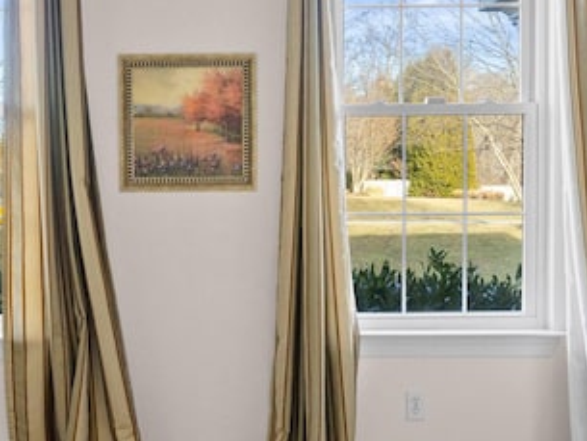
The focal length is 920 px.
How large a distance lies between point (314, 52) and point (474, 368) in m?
1.42

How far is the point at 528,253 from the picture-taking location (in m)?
3.97

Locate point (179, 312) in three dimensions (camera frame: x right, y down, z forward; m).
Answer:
(-0.45, 0.37, 3.66)

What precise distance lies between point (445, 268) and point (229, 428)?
1108mm

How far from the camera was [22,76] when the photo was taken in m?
3.41

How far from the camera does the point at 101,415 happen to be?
11.4ft

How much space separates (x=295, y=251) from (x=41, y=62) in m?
1.21

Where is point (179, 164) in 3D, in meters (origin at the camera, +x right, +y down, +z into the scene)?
(-0.45, -0.22, 3.63)

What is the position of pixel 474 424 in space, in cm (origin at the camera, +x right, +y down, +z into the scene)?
(71, 82, 387)

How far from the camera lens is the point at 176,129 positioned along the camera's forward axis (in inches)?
143

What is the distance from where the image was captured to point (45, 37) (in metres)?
3.39

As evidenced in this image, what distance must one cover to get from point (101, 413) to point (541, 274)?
6.17ft

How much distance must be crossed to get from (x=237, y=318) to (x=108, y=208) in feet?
2.21

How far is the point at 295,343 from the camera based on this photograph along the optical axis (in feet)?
11.8

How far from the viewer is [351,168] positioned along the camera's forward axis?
386 centimetres

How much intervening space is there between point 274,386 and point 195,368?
332 millimetres

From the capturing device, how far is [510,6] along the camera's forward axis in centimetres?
391

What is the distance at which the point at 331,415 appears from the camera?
3636 millimetres
